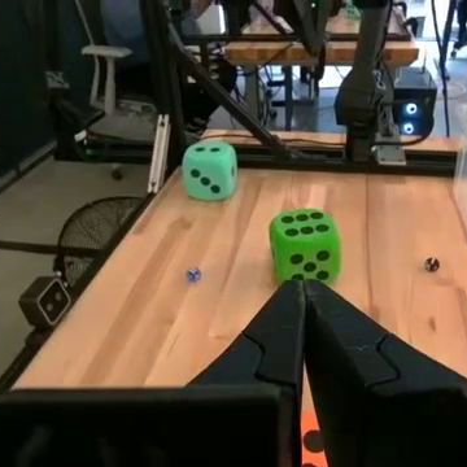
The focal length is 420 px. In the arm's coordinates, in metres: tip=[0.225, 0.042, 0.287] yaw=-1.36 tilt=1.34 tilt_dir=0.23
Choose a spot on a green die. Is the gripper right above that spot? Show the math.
Green die: at (304, 234)
Where the gripper would land: below the picture
Error right in the picture ≈ 0.015 m
Error up in the picture ≈ 0.349 m
Picture right, in the arm's axes = (cos(yaw), sin(yaw)) = (cos(-1.36), sin(-1.36)) = (0.209, -0.978)
Picture up, in the arm's axes = (-sin(yaw), cos(yaw)) = (0.978, 0.209)
Move = error right × picture right + error up × picture up = 0.015 × (0.209, -0.978) + 0.349 × (0.978, 0.209) = (0.344, 0.058) m
Goal = tip + move = (0.225, 0.042) + (0.344, 0.058) = (0.569, 0.100) m
Distance to move = √(0.344² + 0.058²) = 0.349 m
Lined up (within 0.02 m)? 0.349 ≥ 0.02, so no
